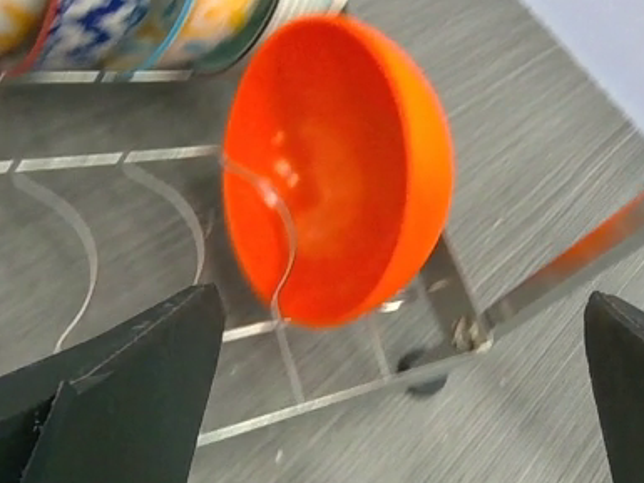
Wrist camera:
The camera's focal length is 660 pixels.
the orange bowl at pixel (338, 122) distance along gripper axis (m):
0.11
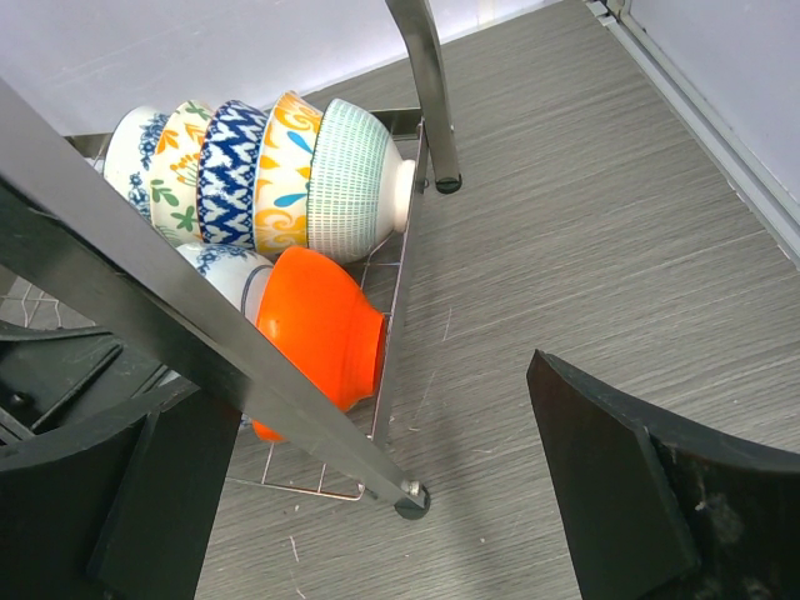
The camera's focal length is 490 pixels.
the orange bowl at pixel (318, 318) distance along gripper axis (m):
0.07
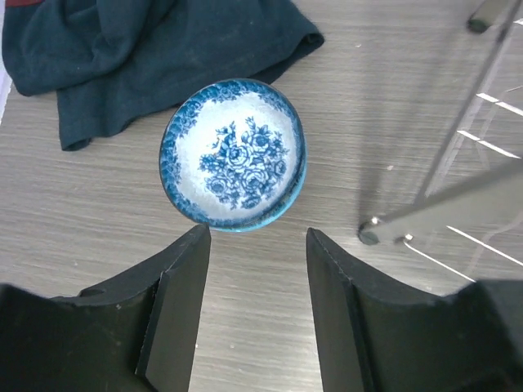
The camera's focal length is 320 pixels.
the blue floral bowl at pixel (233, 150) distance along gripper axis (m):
0.11
